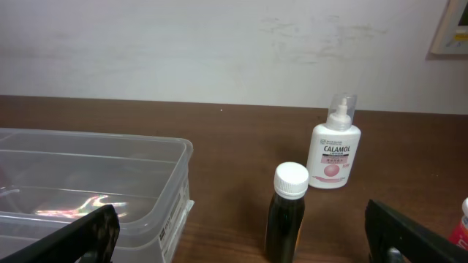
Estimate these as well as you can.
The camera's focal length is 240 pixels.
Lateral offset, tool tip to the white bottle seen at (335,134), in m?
0.130 meters to the right
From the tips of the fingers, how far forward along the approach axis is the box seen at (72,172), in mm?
207 millimeters
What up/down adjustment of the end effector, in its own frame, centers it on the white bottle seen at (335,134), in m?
0.059 meters down
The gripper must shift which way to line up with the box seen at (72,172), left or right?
left
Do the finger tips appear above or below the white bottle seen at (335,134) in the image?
below
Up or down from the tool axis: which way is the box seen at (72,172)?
down
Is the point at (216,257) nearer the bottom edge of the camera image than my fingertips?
yes
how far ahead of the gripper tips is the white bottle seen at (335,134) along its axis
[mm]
202 millimeters
